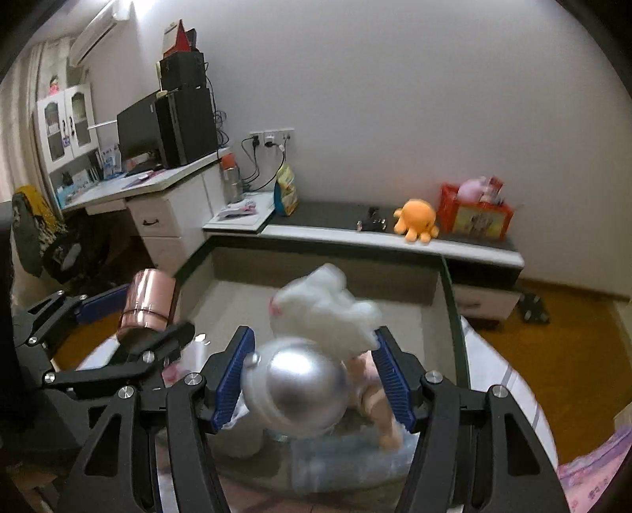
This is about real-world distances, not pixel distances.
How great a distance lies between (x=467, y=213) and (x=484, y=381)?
2.994 feet

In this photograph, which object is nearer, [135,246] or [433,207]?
[433,207]

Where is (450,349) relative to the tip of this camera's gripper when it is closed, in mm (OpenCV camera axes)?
(109, 26, 34)

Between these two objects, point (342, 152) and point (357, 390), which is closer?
point (357, 390)

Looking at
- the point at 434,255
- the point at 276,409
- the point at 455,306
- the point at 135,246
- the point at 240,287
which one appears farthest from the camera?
the point at 135,246

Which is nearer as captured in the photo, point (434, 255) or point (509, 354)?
point (434, 255)

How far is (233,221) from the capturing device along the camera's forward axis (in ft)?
3.384

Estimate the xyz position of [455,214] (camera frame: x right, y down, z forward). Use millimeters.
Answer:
(601, -236, 869)

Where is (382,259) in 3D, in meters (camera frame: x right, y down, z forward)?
(0.074, -0.012, 0.246)

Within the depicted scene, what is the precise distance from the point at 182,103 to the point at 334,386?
3.882ft

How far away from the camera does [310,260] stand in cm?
26.6

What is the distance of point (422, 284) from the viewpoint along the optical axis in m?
0.241

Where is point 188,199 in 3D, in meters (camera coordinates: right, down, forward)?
(-0.526, -0.308, 0.924)

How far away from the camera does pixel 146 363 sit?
0.096m

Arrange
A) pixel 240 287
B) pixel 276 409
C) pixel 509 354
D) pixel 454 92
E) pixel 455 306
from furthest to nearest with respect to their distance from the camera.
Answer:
pixel 509 354
pixel 454 92
pixel 240 287
pixel 455 306
pixel 276 409

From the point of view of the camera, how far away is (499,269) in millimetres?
817

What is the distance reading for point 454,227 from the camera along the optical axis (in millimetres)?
902

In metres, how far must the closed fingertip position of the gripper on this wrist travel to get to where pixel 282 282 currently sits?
0.159

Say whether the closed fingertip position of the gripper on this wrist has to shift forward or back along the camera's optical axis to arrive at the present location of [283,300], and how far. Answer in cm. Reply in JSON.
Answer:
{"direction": "back", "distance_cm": 3.4}

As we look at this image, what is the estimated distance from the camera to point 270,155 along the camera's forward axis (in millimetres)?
1116

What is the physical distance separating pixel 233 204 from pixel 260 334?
3.476ft

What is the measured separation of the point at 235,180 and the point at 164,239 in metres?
0.471

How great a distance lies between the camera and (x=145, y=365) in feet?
0.310

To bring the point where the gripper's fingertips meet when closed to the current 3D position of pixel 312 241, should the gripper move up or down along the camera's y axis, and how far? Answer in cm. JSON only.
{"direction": "up", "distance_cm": 6.7}

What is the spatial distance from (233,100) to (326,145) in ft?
1.797

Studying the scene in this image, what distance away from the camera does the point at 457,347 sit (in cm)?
15.1

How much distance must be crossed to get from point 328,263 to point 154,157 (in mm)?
1525
